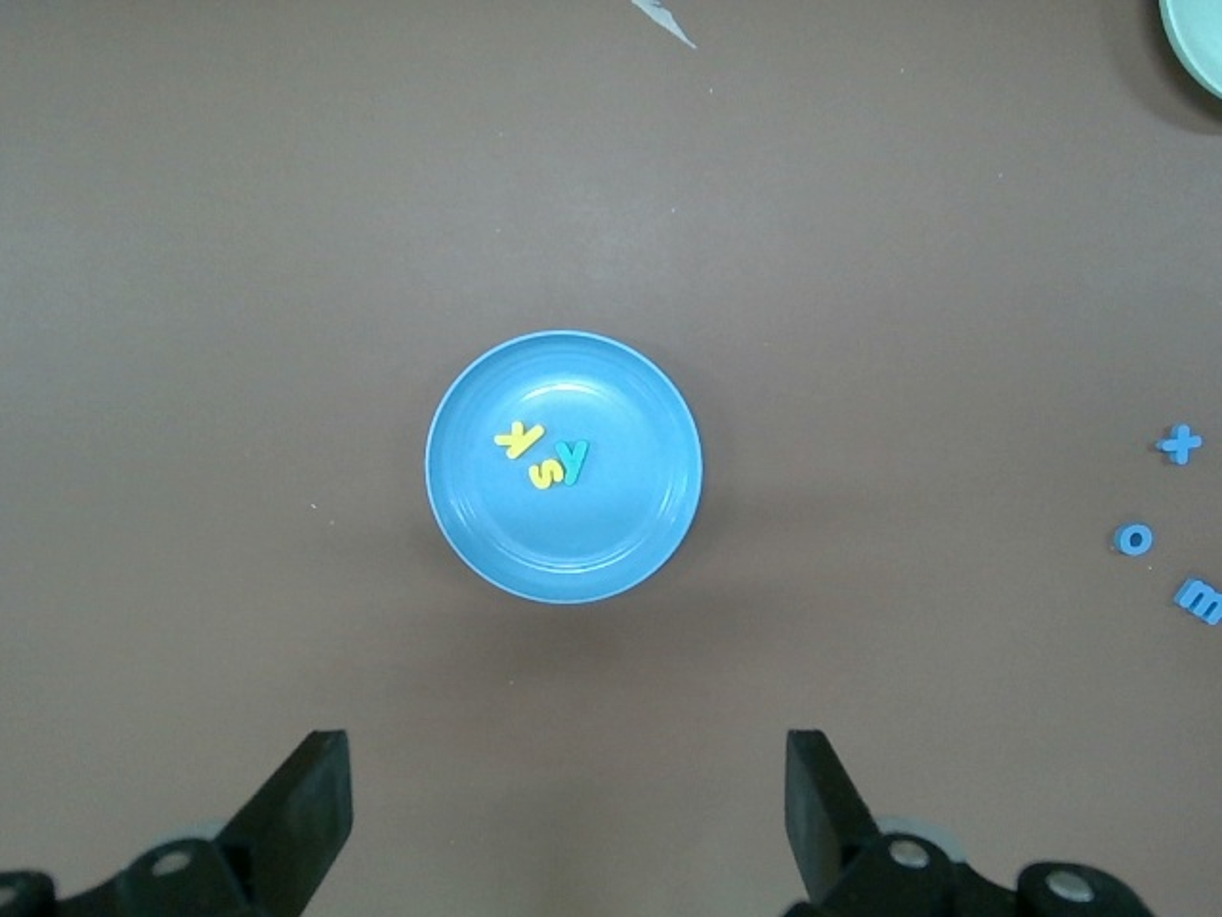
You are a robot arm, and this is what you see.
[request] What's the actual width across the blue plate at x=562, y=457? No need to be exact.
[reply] My estimate is 196 millimetres.
